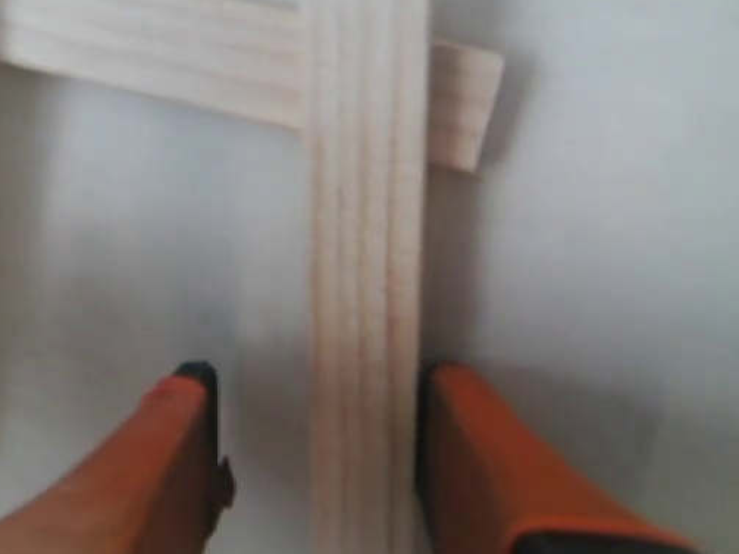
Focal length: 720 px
the point at column 719, row 87 depth from viewpoint = 104 mm
the point at column 397, row 520 camera depth = 118 mm
distance from camera to the point at column 30, row 547 = 67 mm
